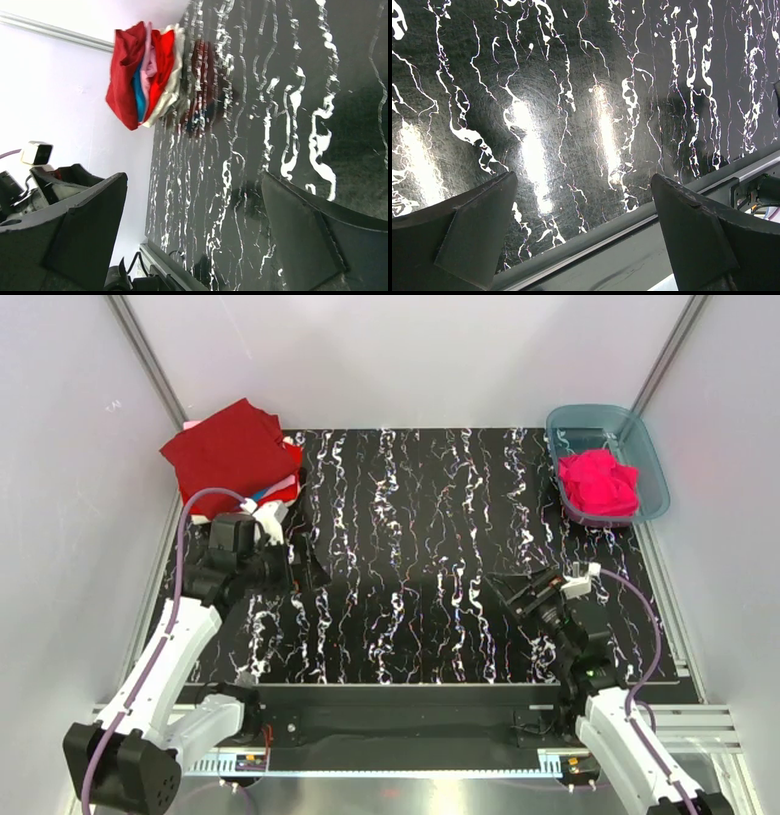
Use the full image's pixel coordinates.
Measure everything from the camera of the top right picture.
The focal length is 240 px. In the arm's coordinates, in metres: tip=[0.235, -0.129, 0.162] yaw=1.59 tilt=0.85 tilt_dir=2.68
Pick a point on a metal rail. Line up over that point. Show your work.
Metal rail: pixel (592, 242)
Spot straight below the gripper: (525, 147)
Error right in the image ≈ 0.097 m
Error up in the image ≈ -0.149 m
Image right, in the arm's axes = (cos(yaw), sin(yaw)) = (cos(1.59), sin(1.59)) = (-0.019, 1.000)
Image up, in the arm's axes = (-sin(yaw), cos(yaw)) = (-1.000, -0.019)
Move = error right × image right + error up × image up = 0.097 × (-0.019, 1.000) + (-0.149) × (-1.000, -0.019) = (0.147, 0.100) m
Target = tip + move = (0.235, -0.129) + (0.147, 0.100) = (0.382, -0.029) m
Distance to move = √(0.147² + 0.100²) = 0.178 m
Already lined up (within 0.02 m)? 0.178 ≥ 0.02, so no
